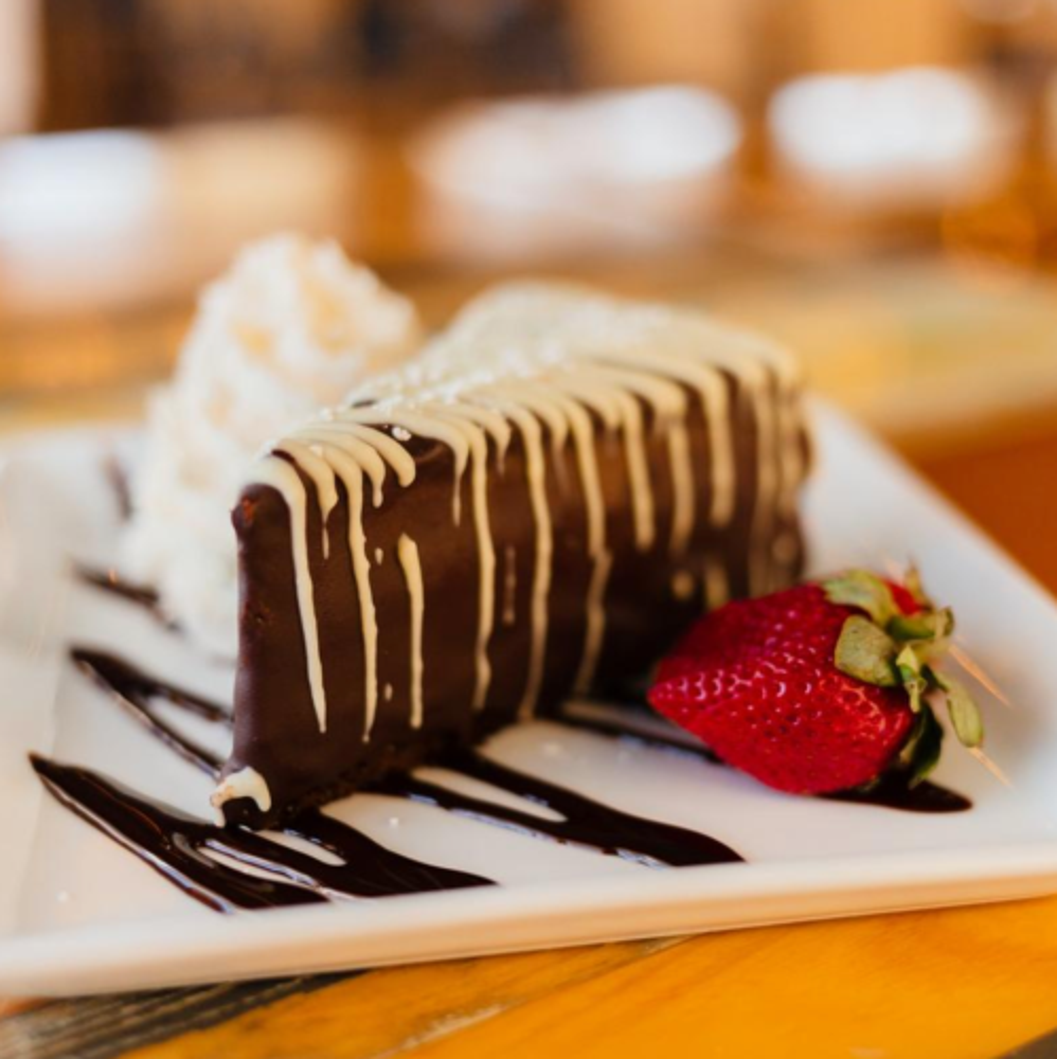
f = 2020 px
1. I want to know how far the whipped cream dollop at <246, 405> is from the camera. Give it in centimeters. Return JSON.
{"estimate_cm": 36.0}
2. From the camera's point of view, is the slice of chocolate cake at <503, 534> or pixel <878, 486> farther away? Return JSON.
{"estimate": "pixel <878, 486>"}
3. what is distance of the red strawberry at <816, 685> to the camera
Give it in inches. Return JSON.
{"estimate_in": 11.7}
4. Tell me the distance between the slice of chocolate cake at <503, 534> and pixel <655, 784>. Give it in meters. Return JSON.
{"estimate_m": 0.046}
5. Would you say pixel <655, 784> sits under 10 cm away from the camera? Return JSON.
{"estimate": false}
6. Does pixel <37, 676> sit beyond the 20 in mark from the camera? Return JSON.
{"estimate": false}
